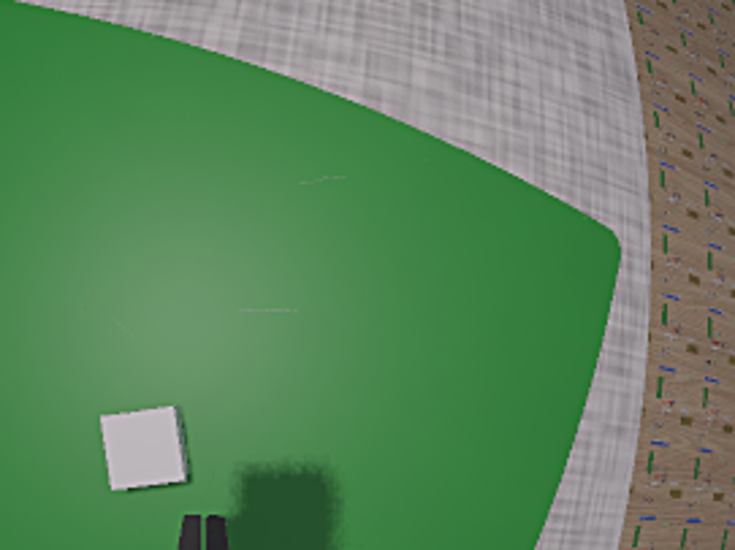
Of the spot at pixel 394,204 and the cube seen at 145,448, the one nearer the lens is the cube seen at 145,448.
The cube seen at 145,448 and the spot at pixel 416,147 sit about 22.1 cm from each other.
The spot at pixel 513,204 has a depth from the camera of 34.5 cm.
From the lens, the spot at pixel 416,147 is about 33.6 cm away.
Given the spot at pixel 725,540 and the spot at pixel 682,6, the farther one from the lens is the spot at pixel 682,6.
The spot at pixel 465,258 appears at a camera distance of 32.9 cm.
Seen from the camera, the spot at pixel 549,17 lies at a depth of 39.1 cm.
